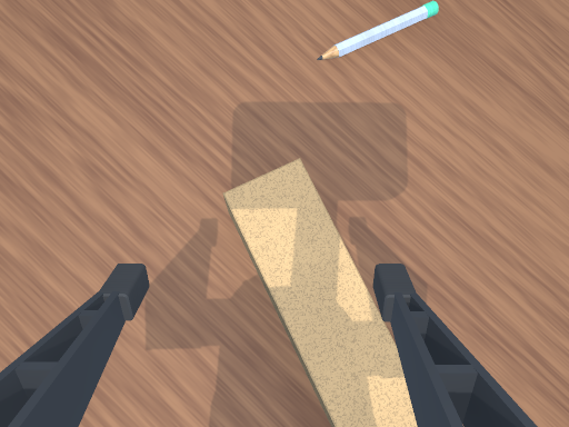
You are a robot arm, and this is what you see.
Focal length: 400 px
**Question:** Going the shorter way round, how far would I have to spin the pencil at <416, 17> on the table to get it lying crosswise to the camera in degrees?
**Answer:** About 28°.

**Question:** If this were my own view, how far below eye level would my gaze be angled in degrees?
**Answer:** About 79°.

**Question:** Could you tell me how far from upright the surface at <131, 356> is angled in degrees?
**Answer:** About 90°.

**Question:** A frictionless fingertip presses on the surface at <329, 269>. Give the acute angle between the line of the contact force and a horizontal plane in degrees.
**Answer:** About 90°.

